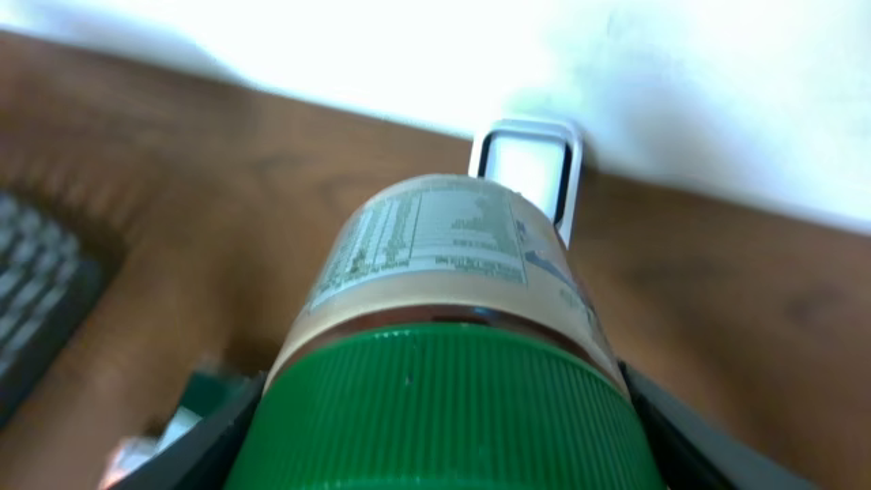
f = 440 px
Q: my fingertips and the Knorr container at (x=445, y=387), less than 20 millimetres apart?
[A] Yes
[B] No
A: B
